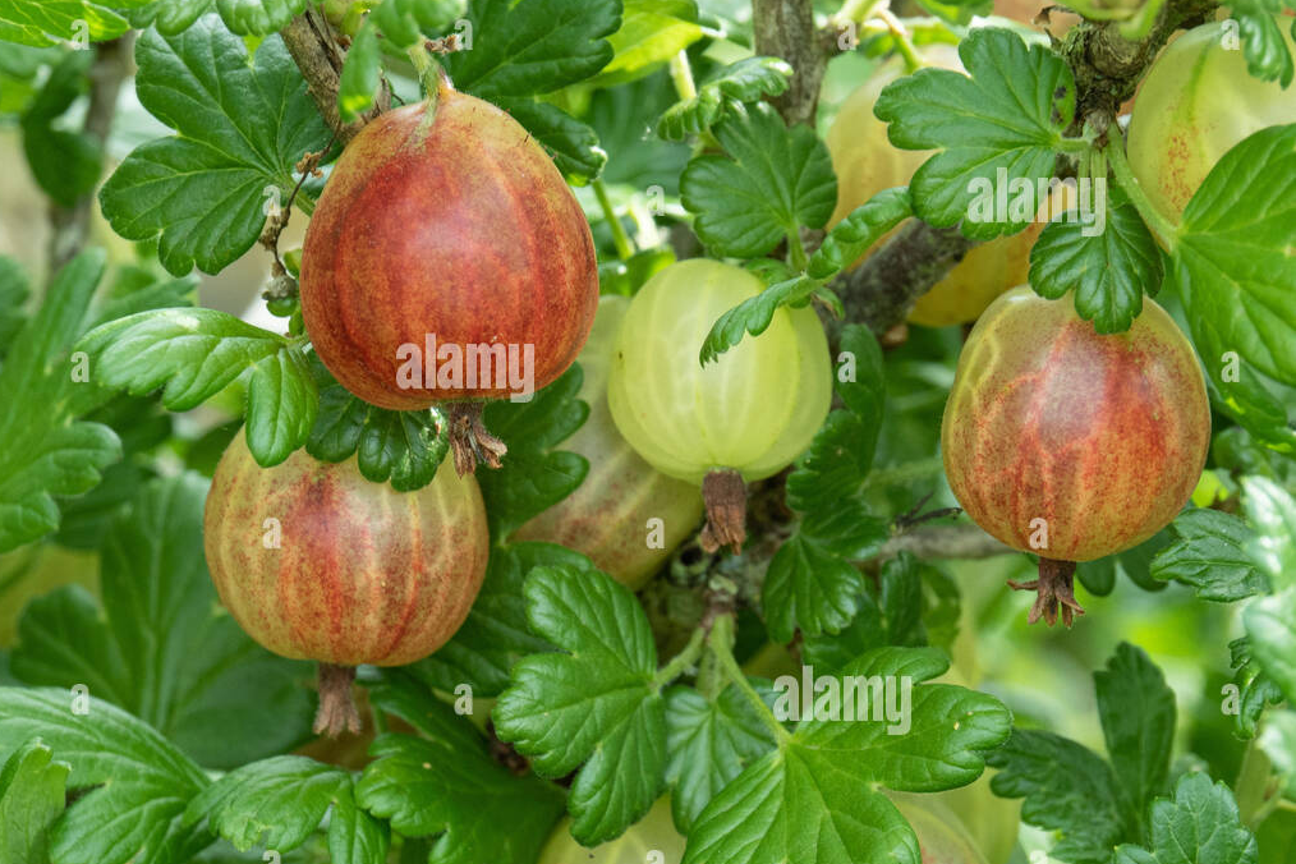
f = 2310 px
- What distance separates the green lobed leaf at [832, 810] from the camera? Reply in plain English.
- The distance from the camera to the green lobed leaf at [832, 810] is 16.6 cm.
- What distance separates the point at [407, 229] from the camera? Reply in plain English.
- The distance from the camera to the point at [407, 229] is 15.2 cm.
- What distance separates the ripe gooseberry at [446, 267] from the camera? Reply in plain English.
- The distance from the camera to the ripe gooseberry at [446, 267] is 15.2 cm.
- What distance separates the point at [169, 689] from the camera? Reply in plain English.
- The distance from the camera to the point at [169, 689] is 21.5 cm.
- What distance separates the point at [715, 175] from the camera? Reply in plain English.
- The distance from the camera to the point at [715, 175] is 17.4 cm.
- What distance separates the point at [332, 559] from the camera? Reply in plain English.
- The distance from the camera to the point at [332, 559] is 16.8 cm.
